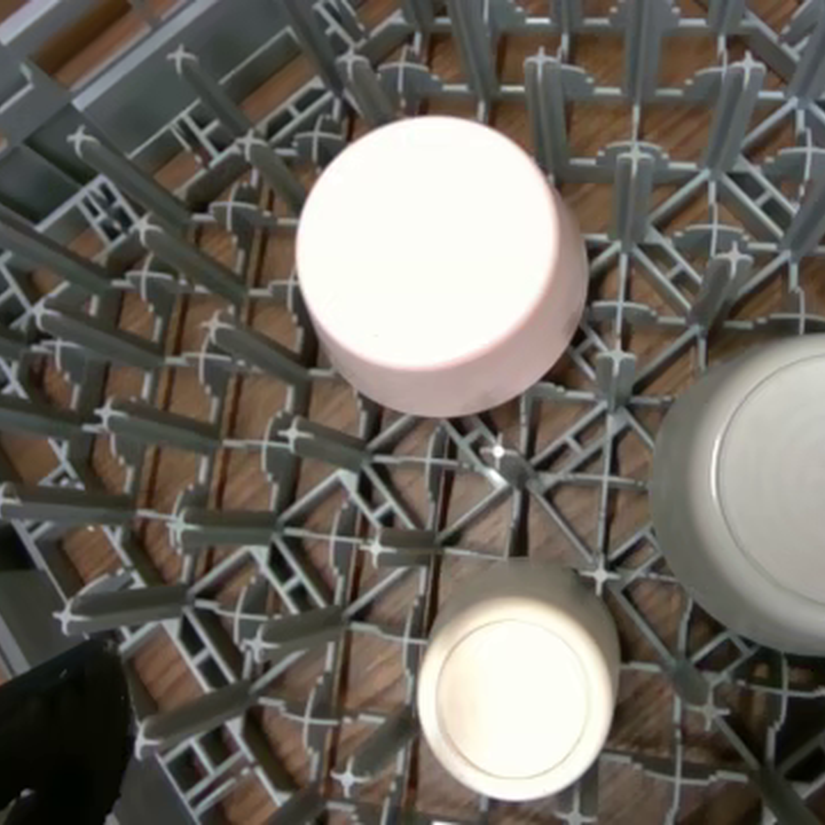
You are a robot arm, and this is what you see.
[request] Hey, the place where the bowl at [438, 257] is: how would the small cup at [516, 693] have to move to get there, in the camera's left/right, up/down and forward/back?
[reply] left by 2.6 centimetres, up by 13.7 centimetres and forward by 5.2 centimetres
[request] Is the bowl at [438, 257] too wide for fingers limited to a 7 centimetres opening?
[reply] yes
